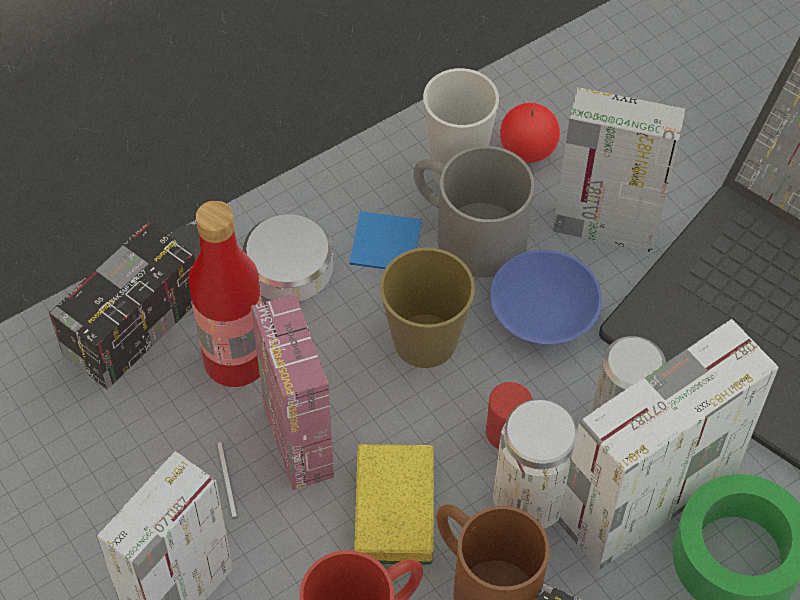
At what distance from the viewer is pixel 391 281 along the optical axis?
1517 mm

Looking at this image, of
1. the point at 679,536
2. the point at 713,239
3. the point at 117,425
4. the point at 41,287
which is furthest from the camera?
the point at 41,287

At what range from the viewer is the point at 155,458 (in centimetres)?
150.3

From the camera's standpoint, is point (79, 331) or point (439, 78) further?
point (439, 78)

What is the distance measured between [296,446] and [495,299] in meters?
0.262

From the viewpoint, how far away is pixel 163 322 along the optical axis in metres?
1.555

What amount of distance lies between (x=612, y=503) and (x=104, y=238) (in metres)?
0.864

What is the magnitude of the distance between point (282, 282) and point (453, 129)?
21.4cm

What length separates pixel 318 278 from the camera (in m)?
1.573

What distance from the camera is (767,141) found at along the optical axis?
1.618 metres

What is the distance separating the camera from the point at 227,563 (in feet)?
4.679

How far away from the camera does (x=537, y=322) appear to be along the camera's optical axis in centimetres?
157.7

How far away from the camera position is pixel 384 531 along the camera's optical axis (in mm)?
1437

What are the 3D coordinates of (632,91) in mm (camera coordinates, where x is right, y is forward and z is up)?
(240, 1732, 215)

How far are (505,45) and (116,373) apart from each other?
871 millimetres

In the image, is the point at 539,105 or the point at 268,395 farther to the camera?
the point at 539,105

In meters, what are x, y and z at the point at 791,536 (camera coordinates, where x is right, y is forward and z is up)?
(0.331, 1.417, -0.200)
